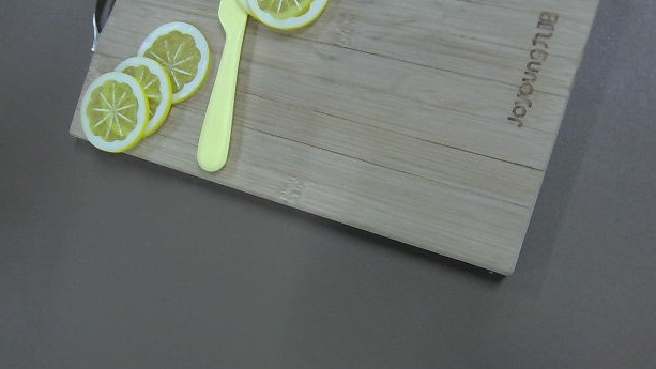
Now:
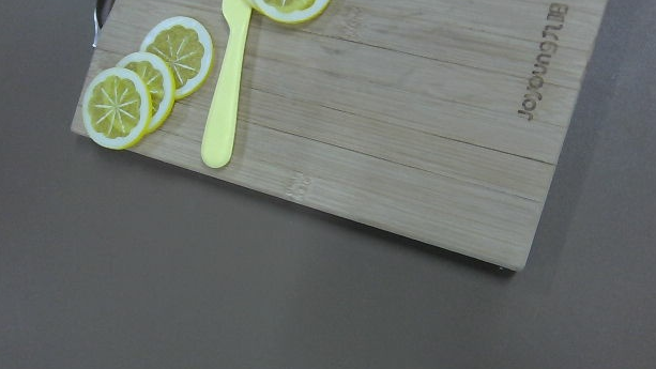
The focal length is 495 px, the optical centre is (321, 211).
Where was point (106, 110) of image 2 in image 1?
[104, 114]
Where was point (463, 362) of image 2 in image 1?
[454, 364]
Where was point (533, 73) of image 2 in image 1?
[523, 80]
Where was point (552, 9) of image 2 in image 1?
[542, 17]
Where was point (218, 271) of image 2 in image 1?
[214, 273]
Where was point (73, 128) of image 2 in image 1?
[71, 131]
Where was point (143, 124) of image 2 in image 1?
[141, 128]
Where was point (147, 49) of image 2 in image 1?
[144, 54]
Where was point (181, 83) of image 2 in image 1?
[178, 88]
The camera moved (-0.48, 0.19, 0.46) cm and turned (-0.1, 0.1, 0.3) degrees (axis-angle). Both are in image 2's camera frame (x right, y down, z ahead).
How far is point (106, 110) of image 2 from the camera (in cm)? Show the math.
In image 1: (104, 114)
Lens distortion: small
Without the rotation = (104, 114) rotated by (0.1, -0.1, -0.3) degrees = (102, 114)
Shift in x = 102 - 106 = -4 px, too small to triangulate
Depth: about 35.0 cm
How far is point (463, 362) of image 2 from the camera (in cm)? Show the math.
In image 1: (454, 364)
Lens distortion: small
Without the rotation = (454, 364) rotated by (0.1, -0.1, -0.3) degrees = (454, 362)
Shift in x = 454 - 463 = -9 px, too small to triangulate
Depth: about 29.8 cm
